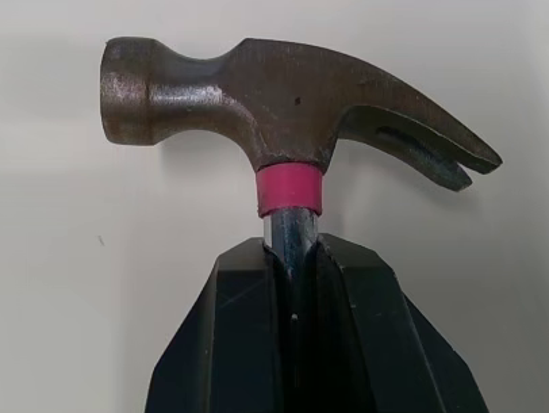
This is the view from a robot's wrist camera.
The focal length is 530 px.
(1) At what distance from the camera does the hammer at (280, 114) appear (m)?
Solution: 0.10 metres
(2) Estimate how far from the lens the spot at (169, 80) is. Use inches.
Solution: 4 inches
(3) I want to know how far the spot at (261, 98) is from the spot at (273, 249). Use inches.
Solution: 1 inch
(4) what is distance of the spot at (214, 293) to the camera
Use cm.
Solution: 7 centimetres
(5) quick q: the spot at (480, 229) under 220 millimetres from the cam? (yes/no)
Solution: yes
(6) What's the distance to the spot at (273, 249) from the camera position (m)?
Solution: 0.09 metres
